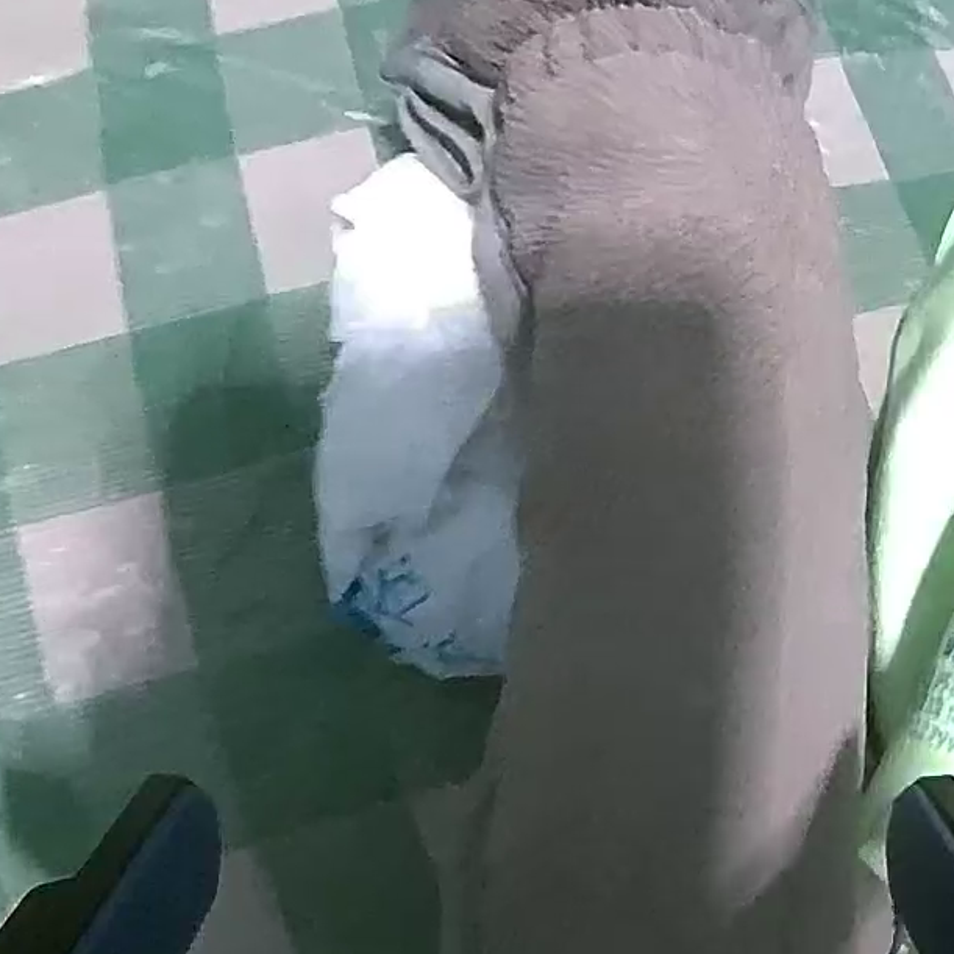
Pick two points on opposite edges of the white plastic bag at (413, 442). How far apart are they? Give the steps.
Physical size: about 8.9 cm
Edges: (409, 162), (417, 668)
Size in pixels = sqrt((417 - 409)^2 + (668 - 162)^2) = 506 px
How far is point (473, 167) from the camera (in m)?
0.15
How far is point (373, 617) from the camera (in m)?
0.16
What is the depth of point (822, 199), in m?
0.13
